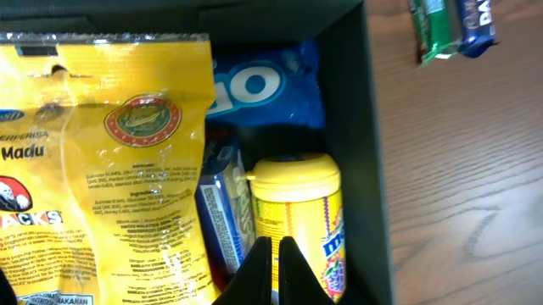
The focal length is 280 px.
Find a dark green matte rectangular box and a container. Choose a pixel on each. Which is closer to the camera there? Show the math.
Dark green matte rectangular box: pixel (248, 24), depth ≈ 13.5 cm
Container: pixel (294, 180), depth ≈ 15.5 cm
Comparison: 13.5 < 15.5
Closer to the camera: dark green matte rectangular box
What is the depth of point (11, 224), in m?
0.11
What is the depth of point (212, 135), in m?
0.16
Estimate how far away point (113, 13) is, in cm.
10.6
